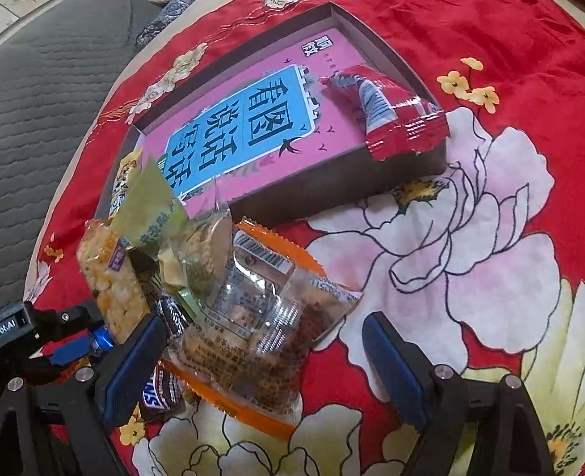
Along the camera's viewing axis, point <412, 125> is 101 millimeters out.
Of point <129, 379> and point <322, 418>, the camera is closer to point <129, 379>.
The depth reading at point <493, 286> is 88 millimeters.
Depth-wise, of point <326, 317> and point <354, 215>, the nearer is point <326, 317>.
